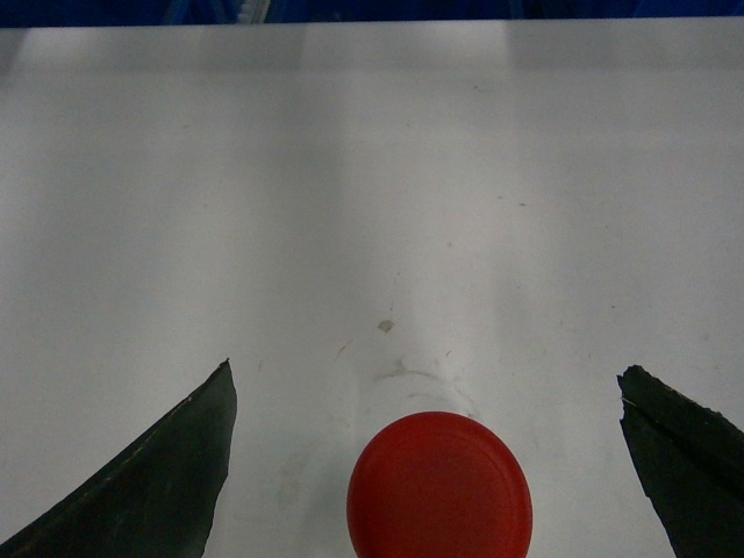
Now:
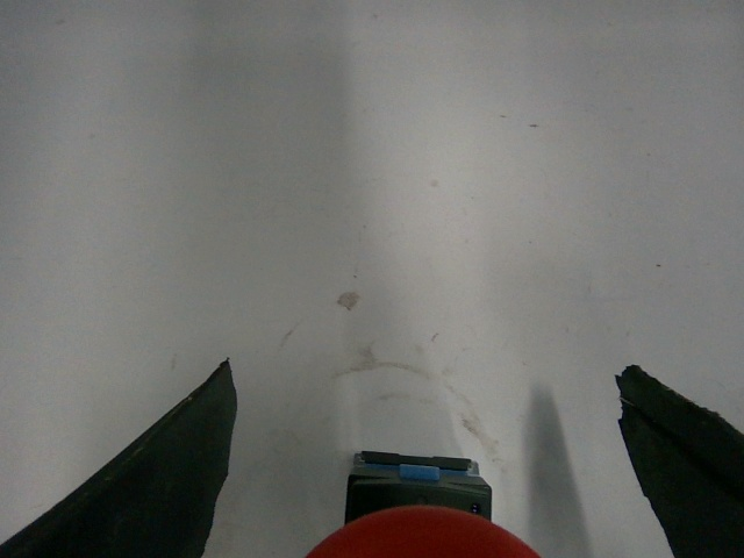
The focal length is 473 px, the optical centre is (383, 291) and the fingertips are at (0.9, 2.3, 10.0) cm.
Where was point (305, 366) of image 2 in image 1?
[354, 372]
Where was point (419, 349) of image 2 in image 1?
[436, 362]
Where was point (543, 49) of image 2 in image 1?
[529, 150]
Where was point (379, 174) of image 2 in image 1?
[409, 237]
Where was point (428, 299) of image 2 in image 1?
[444, 326]
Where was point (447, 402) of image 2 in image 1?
[456, 401]
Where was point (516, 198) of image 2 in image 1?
[509, 256]
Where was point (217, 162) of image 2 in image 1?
[292, 226]
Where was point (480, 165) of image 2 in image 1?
[483, 232]
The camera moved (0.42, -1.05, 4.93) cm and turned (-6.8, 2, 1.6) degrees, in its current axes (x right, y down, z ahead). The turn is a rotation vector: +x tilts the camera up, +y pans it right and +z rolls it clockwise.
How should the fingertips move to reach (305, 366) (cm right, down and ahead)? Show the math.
Match in image 1: (354, 372)
Lens distortion: small
Corrected for the turn = (354, 372) rotated by (6.8, -2, -1.6) degrees = (339, 316)
Disparity in y = 316 - 366 = -50 px
Pixels from centre = 316 - 291 = 25 px
Depth = (focal length × move down - pixels from centre × move ahead) / disparity = (473 × (-1.05) - 25 × 4.93) / (-50) = (-496.65 - 123.25) / (-50) = -619.9 / (-50) = 12.4 cm
Right of the camera = (x - centre x) × depth / focal length = (305 - 383) × 12.4 / 473 = -2.0 cm
Down from the camera = (y - centre y) × depth / focal length = (366 - 291) × 12.4 / 473 = 2.0 cm
Offset = (right, down, depth) - fingertips = (-2.0, 2.0, 12.4) - (0.9, 2.3, 10.0) = (-2.9, -0.3, 2.4) cm
Between the fingers? no
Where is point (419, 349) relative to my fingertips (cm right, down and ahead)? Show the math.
Match in image 1: (436, 362)
Lens distortion: small
Corrected for the turn = (436, 362) rotated by (6.8, -2, -1.6) degrees = (420, 304)
Disparity in y = 304 - 349 = -45 px
Pixels from centre = 304 - 291 = 13 px
Depth = (focal length × move down - pixels from centre × move ahead) / disparity = (473 × (-1.05) - 13 × 4.93) / (-45) = (-496.65 - 64.09) / (-45) = -560.74 / (-45) = 12.5 cm
Right of the camera = (x - centre x) × depth / focal length = (419 - 383) × 12.5 / 473 = 1.0 cm
Down from the camera = (y - centre y) × depth / focal length = (349 - 291) × 12.5 / 473 = 1.5 cm
Offset = (right, down, depth) - fingertips = (1.0, 1.5, 12.5) - (0.9, 2.3, 10.0) = (0.1, -0.8, 2.5) cm
Between the fingers? no
